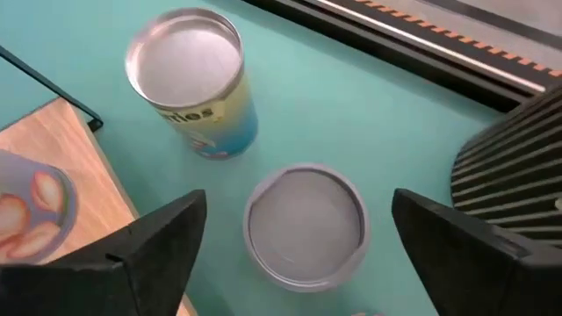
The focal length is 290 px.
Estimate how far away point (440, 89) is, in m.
0.263
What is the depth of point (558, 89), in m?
0.153
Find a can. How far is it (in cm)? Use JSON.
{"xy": [184, 62], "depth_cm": 16.8}
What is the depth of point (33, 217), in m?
0.156
